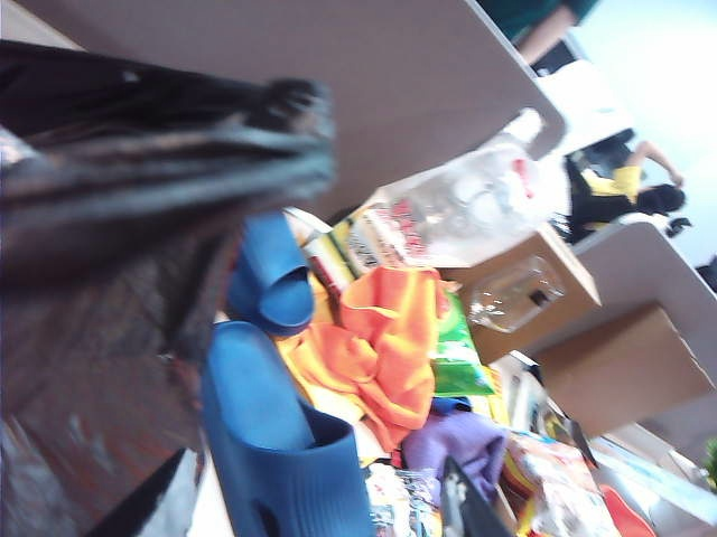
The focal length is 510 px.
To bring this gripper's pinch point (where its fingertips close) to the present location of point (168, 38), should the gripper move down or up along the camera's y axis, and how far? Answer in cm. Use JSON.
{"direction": "up", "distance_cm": 27.3}

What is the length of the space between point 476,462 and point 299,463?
0.852 ft

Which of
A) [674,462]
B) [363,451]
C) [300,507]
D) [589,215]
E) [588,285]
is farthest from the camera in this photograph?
[589,215]

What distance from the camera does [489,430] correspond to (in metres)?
0.59

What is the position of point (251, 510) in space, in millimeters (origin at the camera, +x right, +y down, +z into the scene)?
(-89, 191, 400)

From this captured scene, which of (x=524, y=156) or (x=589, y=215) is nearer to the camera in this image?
(x=524, y=156)

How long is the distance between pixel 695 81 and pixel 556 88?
3679 millimetres

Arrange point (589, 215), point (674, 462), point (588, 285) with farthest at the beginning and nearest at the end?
1. point (589, 215)
2. point (674, 462)
3. point (588, 285)

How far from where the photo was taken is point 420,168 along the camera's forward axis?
0.66 metres

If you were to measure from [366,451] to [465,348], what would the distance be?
0.17m

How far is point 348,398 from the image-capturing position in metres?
0.55

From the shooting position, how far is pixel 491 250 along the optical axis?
2.048ft

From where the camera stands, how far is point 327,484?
15.83 inches

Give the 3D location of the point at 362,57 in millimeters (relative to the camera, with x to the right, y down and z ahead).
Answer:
(-3, -225, 549)

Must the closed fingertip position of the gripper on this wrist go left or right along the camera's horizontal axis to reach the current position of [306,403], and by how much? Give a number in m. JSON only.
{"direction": "left", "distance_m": 0.047}

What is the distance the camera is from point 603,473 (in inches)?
32.71

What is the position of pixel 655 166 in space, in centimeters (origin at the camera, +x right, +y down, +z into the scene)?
(195.2, -67.7, 343.8)

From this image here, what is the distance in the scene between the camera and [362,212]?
1.991ft

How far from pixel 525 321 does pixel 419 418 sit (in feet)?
0.66

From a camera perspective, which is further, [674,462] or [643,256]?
[674,462]

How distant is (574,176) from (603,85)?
0.906 ft

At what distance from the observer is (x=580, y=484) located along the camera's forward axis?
0.56 m

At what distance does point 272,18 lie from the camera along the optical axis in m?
0.52

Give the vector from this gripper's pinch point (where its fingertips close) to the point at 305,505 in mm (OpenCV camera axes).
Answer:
(-37, 147, 299)

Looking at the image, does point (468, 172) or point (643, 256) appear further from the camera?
point (643, 256)

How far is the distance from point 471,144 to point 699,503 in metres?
0.71

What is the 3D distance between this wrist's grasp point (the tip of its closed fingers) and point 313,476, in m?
0.33
